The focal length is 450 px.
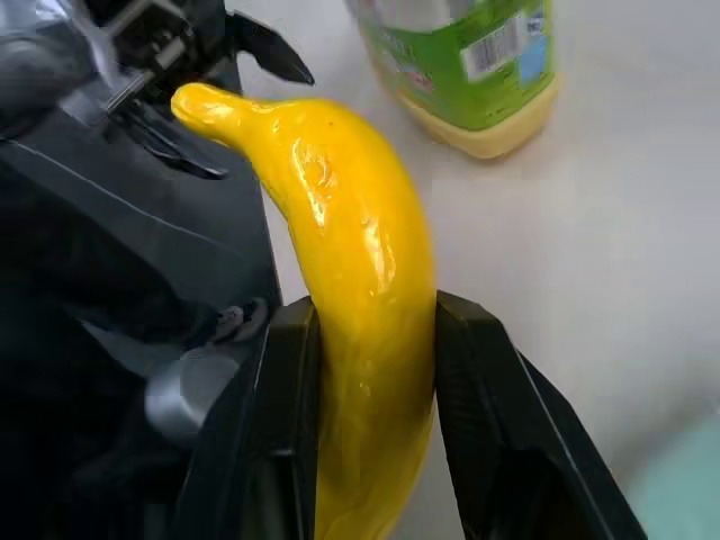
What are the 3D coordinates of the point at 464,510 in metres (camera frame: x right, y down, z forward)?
(0.017, 0.038, 0.070)

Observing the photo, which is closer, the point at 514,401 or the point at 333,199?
the point at 514,401

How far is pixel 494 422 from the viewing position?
0.061m

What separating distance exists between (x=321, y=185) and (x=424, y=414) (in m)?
0.049

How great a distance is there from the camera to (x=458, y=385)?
0.236ft

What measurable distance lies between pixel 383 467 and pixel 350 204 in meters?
0.050

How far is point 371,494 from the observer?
0.086 meters

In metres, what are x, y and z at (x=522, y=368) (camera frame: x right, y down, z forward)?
(0.025, 0.015, 0.067)

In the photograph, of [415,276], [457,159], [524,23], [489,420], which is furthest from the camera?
[457,159]

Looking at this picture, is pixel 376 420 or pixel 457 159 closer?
pixel 376 420

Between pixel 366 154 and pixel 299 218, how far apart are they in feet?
0.060

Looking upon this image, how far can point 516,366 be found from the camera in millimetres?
67

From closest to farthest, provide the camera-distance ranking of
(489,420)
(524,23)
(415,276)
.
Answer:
(489,420) → (415,276) → (524,23)

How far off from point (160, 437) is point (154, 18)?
0.340 meters

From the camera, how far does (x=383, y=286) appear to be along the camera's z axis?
78 mm

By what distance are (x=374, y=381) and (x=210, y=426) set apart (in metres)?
0.029

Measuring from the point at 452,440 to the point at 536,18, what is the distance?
172 millimetres

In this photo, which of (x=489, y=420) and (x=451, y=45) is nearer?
(x=489, y=420)

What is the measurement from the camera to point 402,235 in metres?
0.082

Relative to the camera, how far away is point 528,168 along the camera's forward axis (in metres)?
0.230

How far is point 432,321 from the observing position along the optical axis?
0.276 feet

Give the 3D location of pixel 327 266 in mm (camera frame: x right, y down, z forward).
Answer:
(-5, -1, 83)

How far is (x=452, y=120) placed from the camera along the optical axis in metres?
0.214
